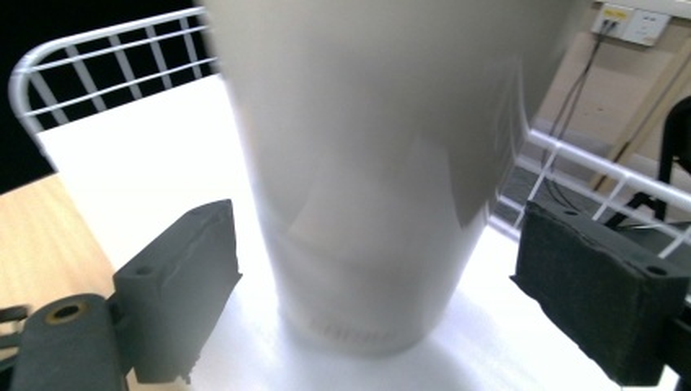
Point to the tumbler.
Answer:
(383, 171)

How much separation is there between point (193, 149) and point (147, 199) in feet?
0.15

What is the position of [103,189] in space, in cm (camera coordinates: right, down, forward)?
(-13.7, -0.3, 20.0)

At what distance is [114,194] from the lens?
0.20 metres

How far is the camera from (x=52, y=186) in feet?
1.65

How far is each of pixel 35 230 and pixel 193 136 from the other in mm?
369

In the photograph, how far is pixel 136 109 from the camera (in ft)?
0.83

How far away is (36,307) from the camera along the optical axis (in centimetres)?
36.8

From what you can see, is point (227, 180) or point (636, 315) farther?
point (227, 180)

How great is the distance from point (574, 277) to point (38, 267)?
1.714 ft

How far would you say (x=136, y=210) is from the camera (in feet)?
0.63

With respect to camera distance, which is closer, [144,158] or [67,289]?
[144,158]

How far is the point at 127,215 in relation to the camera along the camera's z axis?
0.19m

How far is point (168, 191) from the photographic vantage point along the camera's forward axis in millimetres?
202

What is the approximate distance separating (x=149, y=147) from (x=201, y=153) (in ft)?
0.12

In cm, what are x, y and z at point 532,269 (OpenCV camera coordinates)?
(4.7, 1.9, 8.9)

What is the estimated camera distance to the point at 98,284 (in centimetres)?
38.7

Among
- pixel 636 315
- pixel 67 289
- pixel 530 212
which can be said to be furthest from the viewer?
pixel 67 289
